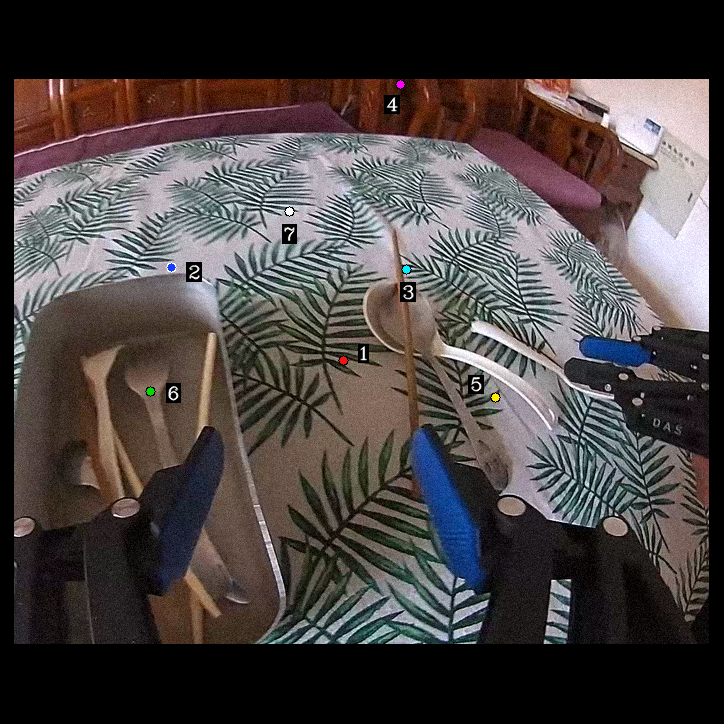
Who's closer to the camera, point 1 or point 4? point 1
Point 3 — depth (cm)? It's 34.2cm away.
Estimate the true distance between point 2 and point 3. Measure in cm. 21.1cm
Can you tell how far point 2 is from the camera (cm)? About 28.7cm.
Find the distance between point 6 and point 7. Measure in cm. Around 25.5cm.
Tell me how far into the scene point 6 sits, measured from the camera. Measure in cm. It's roughly 19.6cm from the lens.
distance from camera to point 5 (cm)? 26.6cm.
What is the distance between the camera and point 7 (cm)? About 37.3cm.
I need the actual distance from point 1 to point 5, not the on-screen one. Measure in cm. roughly 11.4cm
